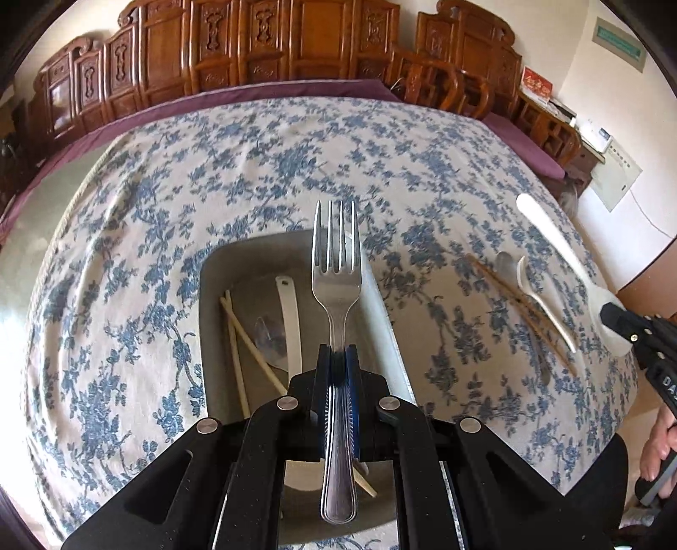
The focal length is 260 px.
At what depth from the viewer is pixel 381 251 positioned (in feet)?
0.865

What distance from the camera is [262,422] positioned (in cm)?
6.9

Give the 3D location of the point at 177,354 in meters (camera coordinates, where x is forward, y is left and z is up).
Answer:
(0.187, 0.137, -0.057)

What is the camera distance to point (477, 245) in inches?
11.37

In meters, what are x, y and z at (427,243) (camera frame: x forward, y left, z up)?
(0.278, -0.101, 0.050)

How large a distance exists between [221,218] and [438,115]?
1.916ft

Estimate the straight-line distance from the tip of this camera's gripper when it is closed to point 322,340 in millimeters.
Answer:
79

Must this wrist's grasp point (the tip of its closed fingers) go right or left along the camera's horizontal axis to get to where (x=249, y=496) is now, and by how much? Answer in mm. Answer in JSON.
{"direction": "left", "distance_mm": 20}

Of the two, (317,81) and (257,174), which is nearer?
(257,174)

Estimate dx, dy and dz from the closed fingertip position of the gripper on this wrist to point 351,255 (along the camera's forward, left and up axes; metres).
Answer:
(0.017, -0.008, 0.053)

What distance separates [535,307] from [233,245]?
1.097 ft

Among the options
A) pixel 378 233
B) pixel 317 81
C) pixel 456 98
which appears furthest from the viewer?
pixel 317 81

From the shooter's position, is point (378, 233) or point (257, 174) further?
point (257, 174)

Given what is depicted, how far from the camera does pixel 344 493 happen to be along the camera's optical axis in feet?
0.235

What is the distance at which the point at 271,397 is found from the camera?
18.0 centimetres

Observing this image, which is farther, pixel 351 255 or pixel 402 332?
pixel 402 332

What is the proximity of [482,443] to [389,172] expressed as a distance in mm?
352

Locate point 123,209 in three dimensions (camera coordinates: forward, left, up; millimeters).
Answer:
(260, 302, 111)

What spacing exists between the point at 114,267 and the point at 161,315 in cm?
10.9

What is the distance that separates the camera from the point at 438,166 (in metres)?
0.370

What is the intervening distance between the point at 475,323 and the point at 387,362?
0.120 m

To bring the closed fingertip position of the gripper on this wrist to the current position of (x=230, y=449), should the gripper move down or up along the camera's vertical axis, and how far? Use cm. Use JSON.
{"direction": "down", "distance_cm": 1.7}

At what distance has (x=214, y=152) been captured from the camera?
0.333 metres

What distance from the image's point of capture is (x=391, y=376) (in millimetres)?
171

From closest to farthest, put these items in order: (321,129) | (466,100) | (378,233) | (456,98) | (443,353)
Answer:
1. (443,353)
2. (378,233)
3. (321,129)
4. (456,98)
5. (466,100)

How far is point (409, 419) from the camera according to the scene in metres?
0.071

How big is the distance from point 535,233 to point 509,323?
207 millimetres
